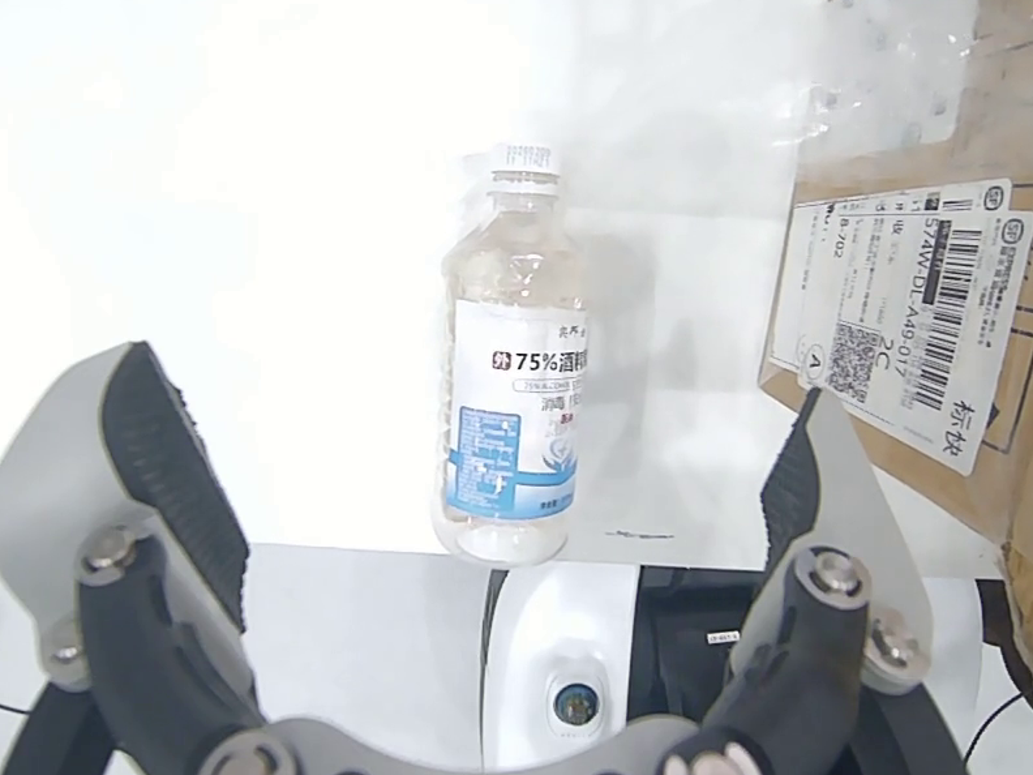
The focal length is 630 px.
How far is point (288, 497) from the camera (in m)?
0.332
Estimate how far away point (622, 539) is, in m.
0.341
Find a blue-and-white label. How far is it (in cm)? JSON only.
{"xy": [517, 365], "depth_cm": 25.0}
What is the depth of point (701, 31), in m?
0.277
